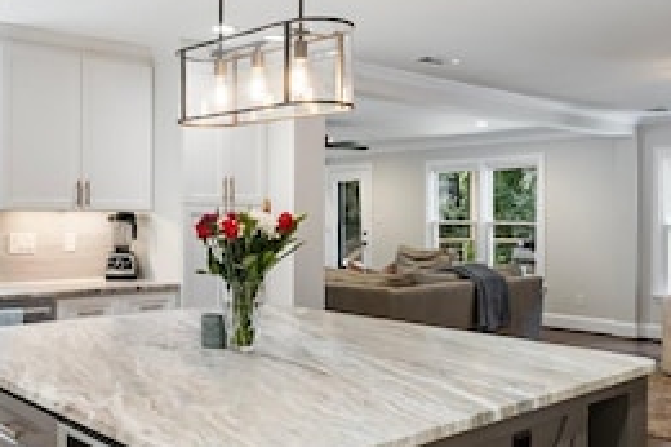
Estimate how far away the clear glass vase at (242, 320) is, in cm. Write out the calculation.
Edge pixels: (245, 279), (240, 351)
Physical span ≈ 24.1 cm
Span in the image = √((245 - 240)² + (351 - 279)²) = 72 px
Focal length ≈ 790 px
Distance from the camera = focal length × physical span / span in the image = 790 × 24.1 / 72 = 264.4 cm
